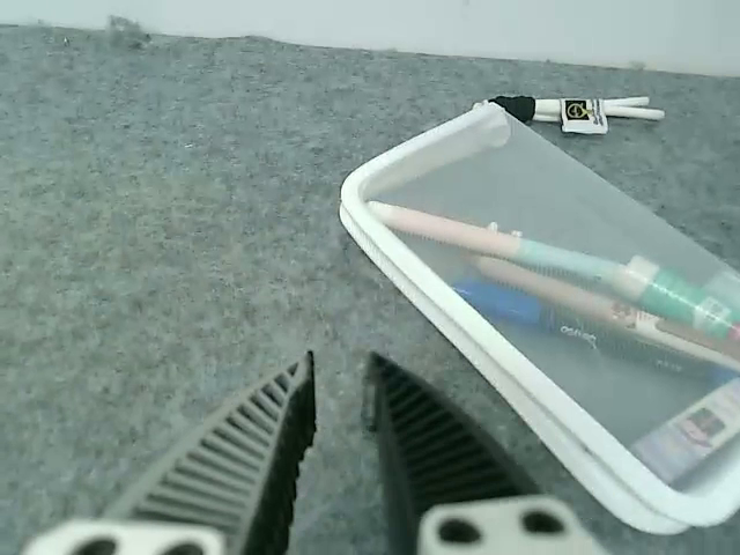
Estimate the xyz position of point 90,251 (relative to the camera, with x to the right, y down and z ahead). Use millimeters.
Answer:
(-138, -16, 262)

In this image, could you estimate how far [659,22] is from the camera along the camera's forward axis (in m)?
0.426

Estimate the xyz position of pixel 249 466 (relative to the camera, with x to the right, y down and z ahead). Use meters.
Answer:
(-0.020, 0.031, 0.089)

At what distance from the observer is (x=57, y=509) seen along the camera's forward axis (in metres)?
0.186

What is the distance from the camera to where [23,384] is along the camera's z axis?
0.703 feet

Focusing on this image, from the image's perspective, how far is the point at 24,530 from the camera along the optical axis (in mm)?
181

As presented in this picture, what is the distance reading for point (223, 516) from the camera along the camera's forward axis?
0.079 meters

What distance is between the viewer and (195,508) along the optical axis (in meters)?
0.080

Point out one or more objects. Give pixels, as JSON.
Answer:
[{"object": "green band", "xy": [545, 254]}]

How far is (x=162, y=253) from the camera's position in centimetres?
26.2

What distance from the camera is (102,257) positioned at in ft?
0.853
